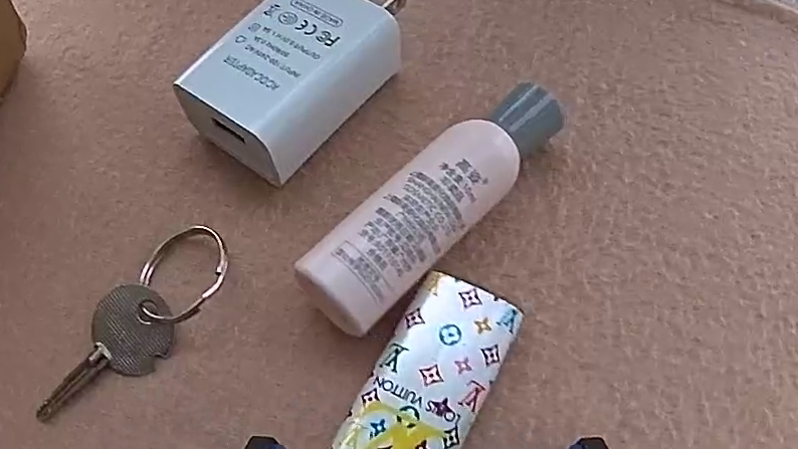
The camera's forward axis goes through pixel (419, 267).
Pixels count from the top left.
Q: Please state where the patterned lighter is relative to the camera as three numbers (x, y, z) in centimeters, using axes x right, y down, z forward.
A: -0.2, 1.8, 11.6
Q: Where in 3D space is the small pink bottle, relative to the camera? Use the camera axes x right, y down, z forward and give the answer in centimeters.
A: 0.0, -1.5, 12.3
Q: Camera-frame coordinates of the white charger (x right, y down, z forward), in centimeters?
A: -3.0, -4.9, 13.2
